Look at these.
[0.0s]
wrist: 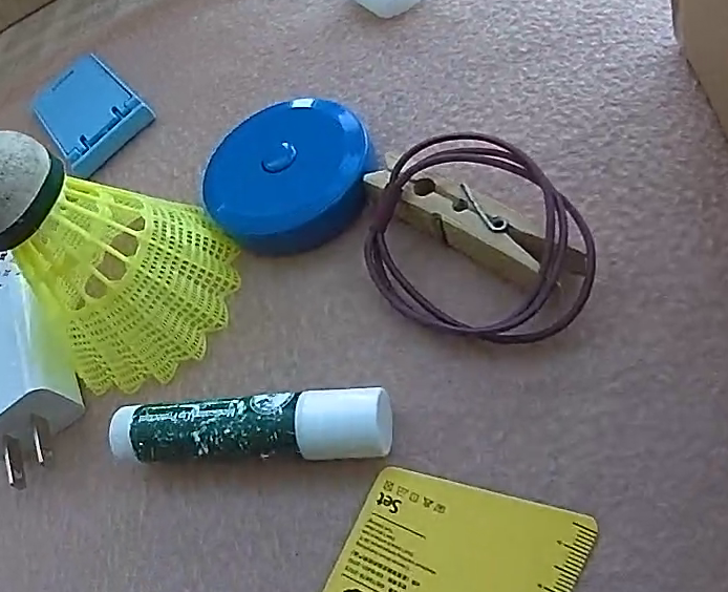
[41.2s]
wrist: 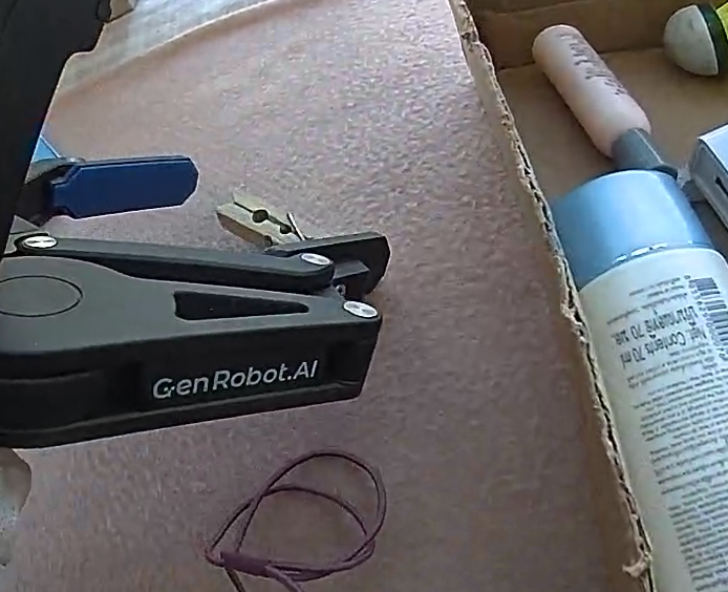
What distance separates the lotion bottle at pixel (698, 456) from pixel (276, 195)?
Straight line: 17 centimetres.
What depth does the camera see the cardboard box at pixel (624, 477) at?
It's about 10 centimetres away.
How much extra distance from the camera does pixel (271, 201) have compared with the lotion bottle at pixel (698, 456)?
Looks like 11 centimetres.
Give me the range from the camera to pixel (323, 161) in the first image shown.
The camera is 17 centimetres from pixel (323, 161) in the first image shown.
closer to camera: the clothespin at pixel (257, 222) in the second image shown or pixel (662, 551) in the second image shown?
Pixel (662, 551) in the second image shown is closest.
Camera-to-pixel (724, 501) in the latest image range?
Estimated at 12 centimetres.
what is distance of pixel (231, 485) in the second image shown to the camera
Roughly 19 centimetres.
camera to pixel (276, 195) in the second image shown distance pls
Its depth is about 24 centimetres.
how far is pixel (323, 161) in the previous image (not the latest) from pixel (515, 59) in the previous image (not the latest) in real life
Somewhere around 7 centimetres.
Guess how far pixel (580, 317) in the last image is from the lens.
Its depth is about 12 centimetres.
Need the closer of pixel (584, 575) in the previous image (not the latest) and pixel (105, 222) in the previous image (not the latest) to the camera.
Looks like pixel (584, 575) in the previous image (not the latest).
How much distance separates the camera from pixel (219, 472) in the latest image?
19 centimetres or so.
